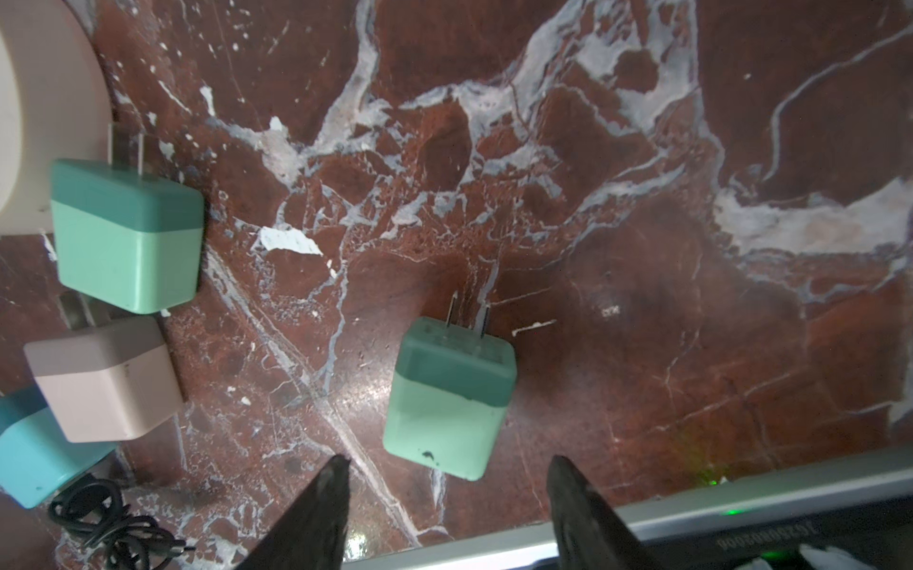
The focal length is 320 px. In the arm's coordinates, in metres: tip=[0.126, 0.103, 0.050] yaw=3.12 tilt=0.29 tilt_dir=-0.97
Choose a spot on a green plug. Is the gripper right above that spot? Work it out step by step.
Green plug: pixel (454, 375)
Going straight down, the gripper lands at: (450, 427)
Gap right in the picture ≈ 0.001 m
Gap up in the picture ≈ 0.018 m
Picture right, in the arm's axes = (cos(yaw), sin(yaw)) = (cos(3.12), sin(3.12)) = (-1.000, 0.022)
Picture up, in the arm's axes = (-sin(yaw), cos(yaw)) = (-0.022, -1.000)
Move = gap right × picture right + gap up × picture up = 0.001 × (-1.000, 0.022) + 0.018 × (-0.022, -1.000) = (-0.001, -0.018) m
New position = tip + move = (0.126, 0.103) + (-0.001, -0.018) = (0.125, 0.085) m
Length of the move = √((-0.001)² + (-0.018)²) = 0.018 m
Lined up (within 0.02 m)? 0.018 < 0.02, so yes
